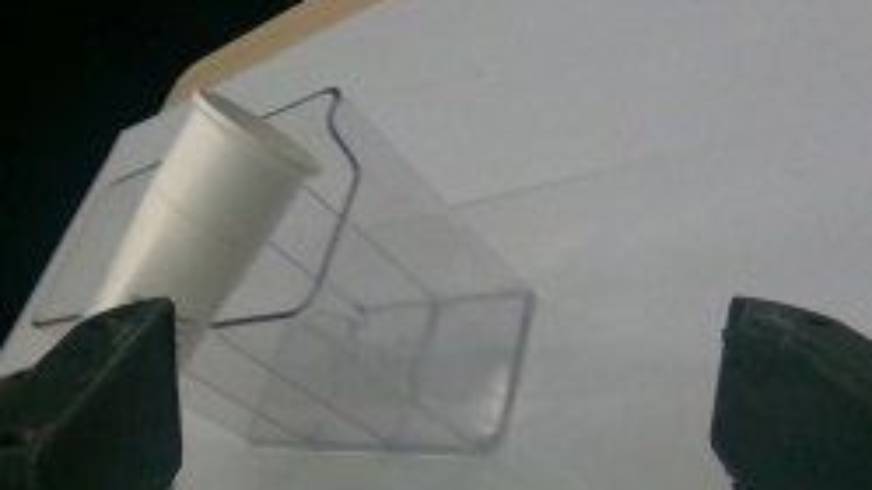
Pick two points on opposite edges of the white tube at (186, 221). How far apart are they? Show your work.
Actual size ~ 2.2 cm
Endpoints: (145, 197), (250, 260)
Size in pixels = sqrt((250 - 145)**2 + (260 - 197)**2) = 122 px
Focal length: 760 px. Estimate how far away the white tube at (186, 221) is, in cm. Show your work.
Depth = focal length * actual size / size in pixels = 760 * 2.2 / 122 = 13.7 cm
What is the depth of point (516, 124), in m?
0.310
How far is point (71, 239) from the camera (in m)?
0.605
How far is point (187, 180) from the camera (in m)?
0.133
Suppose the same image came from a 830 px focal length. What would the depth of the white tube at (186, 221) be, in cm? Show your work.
Depth = focal length * actual size / size in pixels = 830 * 2.2 / 122 = 15.0 cm
